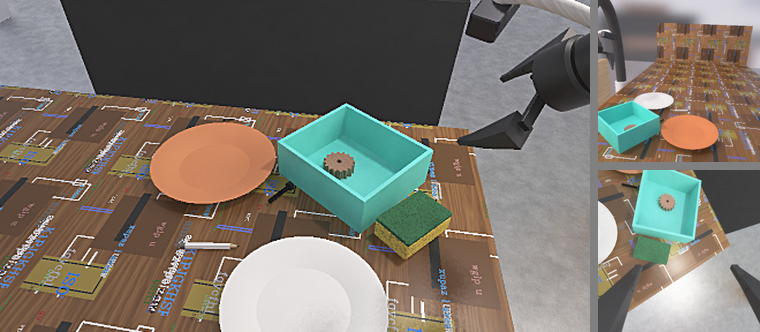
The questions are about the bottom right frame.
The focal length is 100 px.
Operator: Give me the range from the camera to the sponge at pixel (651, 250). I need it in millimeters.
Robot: 292
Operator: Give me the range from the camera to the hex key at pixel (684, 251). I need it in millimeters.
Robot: 358
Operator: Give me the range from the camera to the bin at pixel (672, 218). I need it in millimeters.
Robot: 355
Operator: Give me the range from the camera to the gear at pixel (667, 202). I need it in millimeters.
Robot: 334
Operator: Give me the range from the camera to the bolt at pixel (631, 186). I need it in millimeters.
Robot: 315
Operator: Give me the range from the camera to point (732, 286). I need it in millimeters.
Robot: 1241
